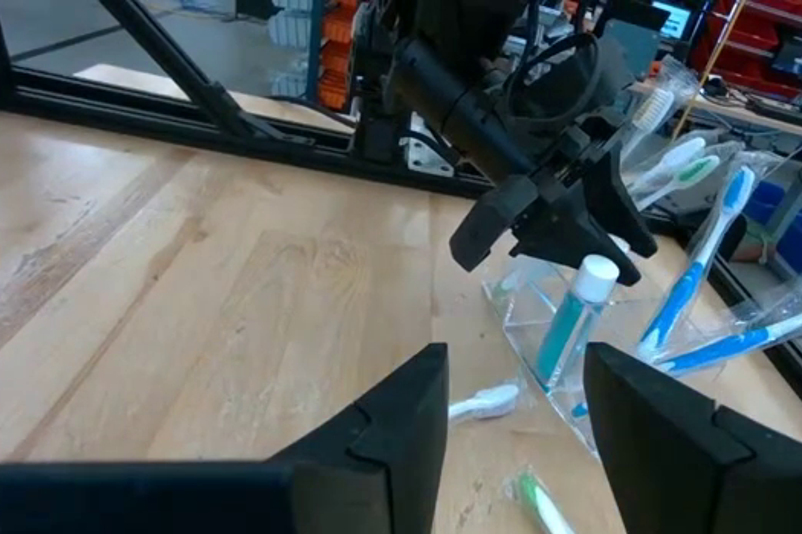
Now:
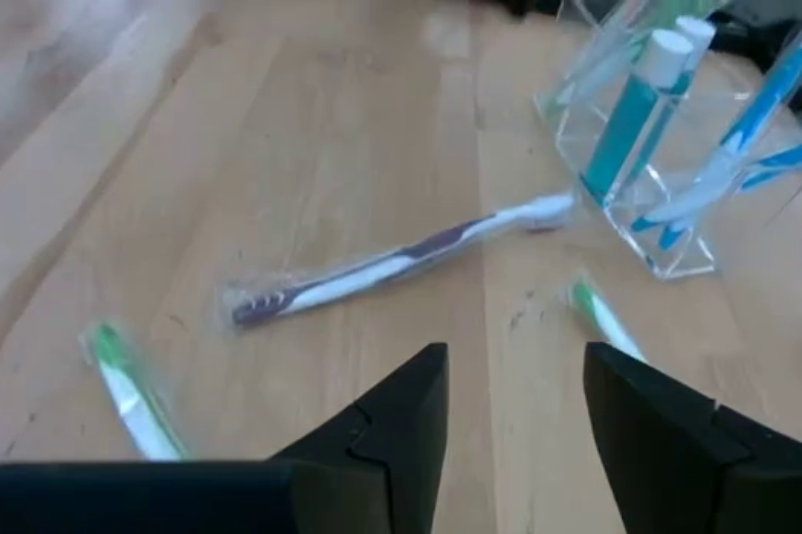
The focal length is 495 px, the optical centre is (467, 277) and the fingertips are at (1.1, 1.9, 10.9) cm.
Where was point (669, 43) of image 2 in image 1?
[595, 271]
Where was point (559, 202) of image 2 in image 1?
[505, 392]
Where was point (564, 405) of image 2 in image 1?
out of view
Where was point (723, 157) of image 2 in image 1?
[645, 351]
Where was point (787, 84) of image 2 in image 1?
[691, 291]
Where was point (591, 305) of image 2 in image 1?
[535, 499]
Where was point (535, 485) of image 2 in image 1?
out of view
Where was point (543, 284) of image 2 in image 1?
[490, 474]
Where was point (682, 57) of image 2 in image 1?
[602, 281]
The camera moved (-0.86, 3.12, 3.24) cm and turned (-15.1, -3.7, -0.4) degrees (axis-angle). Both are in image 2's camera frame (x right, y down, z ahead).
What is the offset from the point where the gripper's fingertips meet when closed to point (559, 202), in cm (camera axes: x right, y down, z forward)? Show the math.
In image 1: (505, 392)
Lens distortion: small
Without the rotation = (505, 392) rotated by (15.1, 3.7, 0.4) degrees = (536, 260)
Shift in y = 260 - 202 = 58 px
Pixels from centre = 260 - 277 = -17 px
Depth = (focal length * move down - pixels from centre * move ahead) / shift = (495 * 3.12 - (-17) * 3.24) / 58 = (1544.4 - (-55.08)) / 58 = 1599.48 / 58 = 27.6 cm
Right of the camera = (x - centre x) * depth / focal length = (559 - 467) * 27.6 / 495 = 5.1 cm
Down from the camera = (y - centre y) * depth / focal length = (202 - 277) * 27.6 / 495 = -4.2 cm
From the fingertips = (right, down, depth) - fingertips = (5.1, -4.2, 27.6) - (1.1, 1.9, 10.9) = (4.0, -6.1, 16.7) cm
Between the fingers? no
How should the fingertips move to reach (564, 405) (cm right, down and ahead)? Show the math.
In image 1: out of view, so can't triangulate
Estimated depth ~ 21.3 cm
Right of the camera = (x - centre x) * depth / focal length = (564 - 467) * 21.3 / 495 = 4.2 cm
Down from the camera = (y - centre y) * depth / focal length = (405 - 277) * 21.3 / 495 = 5.5 cm
From the fingertips = (right, down, depth) - fingertips = (4.2, 5.5, 21.3) - (1.1, 1.9, 10.9) = (3.1, 3.6, 10.4) cm
Between the fingers? no
